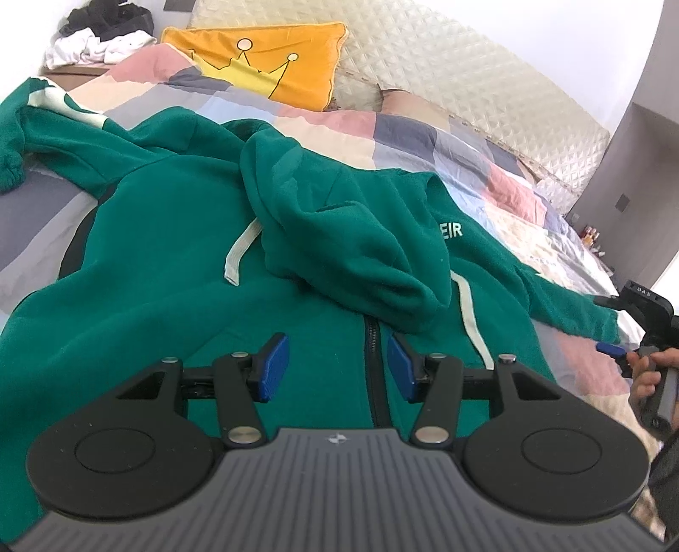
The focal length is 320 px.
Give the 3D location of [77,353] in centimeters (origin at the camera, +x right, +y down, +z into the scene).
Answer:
(-16.3, 5.3, 14.2)

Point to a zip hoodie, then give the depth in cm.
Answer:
(177, 263), 25.1 cm

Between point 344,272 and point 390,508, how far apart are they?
0.23m

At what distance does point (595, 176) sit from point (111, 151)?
1746 millimetres

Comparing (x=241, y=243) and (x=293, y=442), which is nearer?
(x=293, y=442)

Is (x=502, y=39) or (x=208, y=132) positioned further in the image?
(x=502, y=39)

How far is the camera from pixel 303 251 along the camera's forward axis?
0.27 m

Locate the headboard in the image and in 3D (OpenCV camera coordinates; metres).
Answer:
[467,71], at (0.464, -0.718, 0.944)

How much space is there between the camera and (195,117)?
37.6 cm

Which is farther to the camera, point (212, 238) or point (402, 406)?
point (212, 238)

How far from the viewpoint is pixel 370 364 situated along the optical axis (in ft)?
0.81

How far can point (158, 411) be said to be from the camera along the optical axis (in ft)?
0.21

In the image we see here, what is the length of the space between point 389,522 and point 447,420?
3.3cm

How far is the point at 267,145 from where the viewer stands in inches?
14.81

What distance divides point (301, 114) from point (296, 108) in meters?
0.05

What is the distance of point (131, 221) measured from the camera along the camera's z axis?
24.9cm

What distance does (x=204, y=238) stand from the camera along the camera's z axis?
290 millimetres

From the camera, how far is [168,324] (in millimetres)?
193

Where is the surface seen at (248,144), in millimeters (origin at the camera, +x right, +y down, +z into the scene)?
(-122, -163, 389)

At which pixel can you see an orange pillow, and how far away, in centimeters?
(262, 63), 80.1 centimeters
